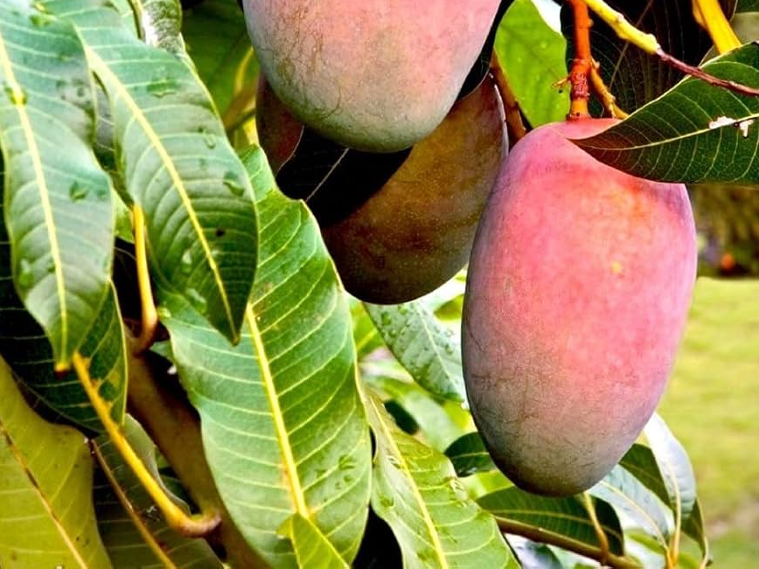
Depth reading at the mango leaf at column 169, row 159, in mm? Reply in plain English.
It's roughly 574 mm from the lens.

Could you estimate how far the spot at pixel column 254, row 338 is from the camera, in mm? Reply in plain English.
That's 685 mm.

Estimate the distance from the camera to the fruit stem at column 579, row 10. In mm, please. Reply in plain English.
About 724 mm from the camera.

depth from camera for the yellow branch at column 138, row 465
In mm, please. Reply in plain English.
The depth is 673 mm.

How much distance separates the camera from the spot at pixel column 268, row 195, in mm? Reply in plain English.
The camera is 699 mm from the spot at pixel column 268, row 195.

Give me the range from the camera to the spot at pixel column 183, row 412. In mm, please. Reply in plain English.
Looks like 708 mm.

